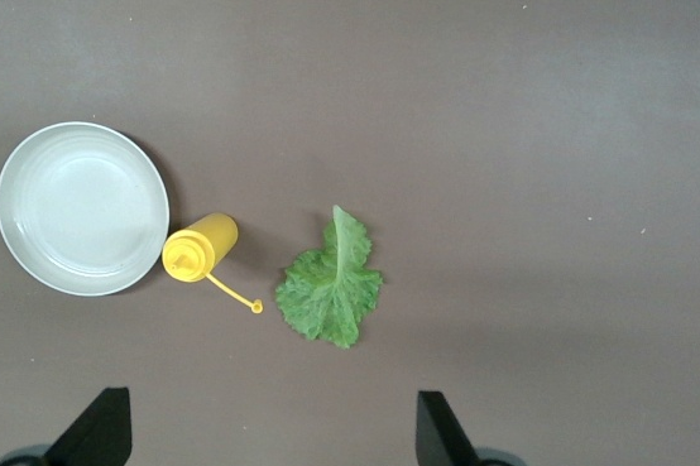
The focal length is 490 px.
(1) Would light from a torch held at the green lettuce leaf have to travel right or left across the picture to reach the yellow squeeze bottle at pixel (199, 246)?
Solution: left
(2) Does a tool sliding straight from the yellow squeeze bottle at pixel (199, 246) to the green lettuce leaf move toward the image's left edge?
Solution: no
